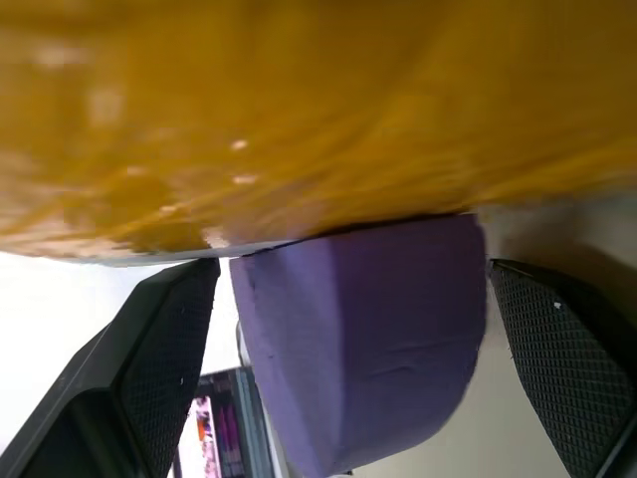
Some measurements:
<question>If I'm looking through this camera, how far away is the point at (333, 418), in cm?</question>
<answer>6.9 cm</answer>
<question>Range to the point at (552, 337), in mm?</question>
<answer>74 mm</answer>
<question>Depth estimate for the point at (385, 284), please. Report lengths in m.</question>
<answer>0.065 m</answer>
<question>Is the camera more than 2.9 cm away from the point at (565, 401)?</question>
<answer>yep</answer>
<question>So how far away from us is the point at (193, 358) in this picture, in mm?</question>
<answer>79 mm</answer>
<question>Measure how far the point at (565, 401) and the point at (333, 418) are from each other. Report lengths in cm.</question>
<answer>4.3 cm</answer>
